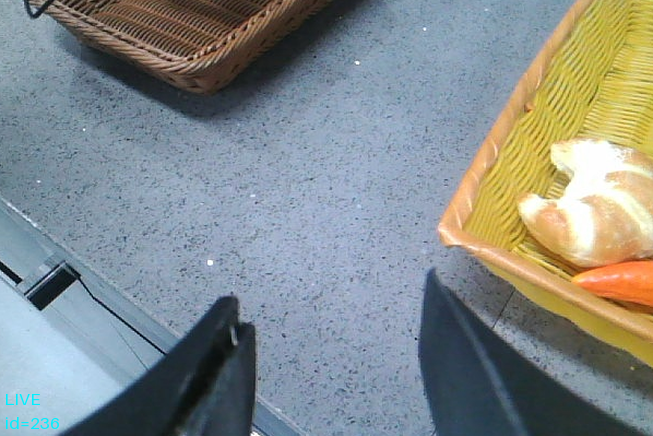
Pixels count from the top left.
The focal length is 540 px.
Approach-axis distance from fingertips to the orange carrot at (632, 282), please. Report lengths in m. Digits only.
0.170
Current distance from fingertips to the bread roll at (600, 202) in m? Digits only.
0.259
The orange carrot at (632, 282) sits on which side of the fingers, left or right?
right
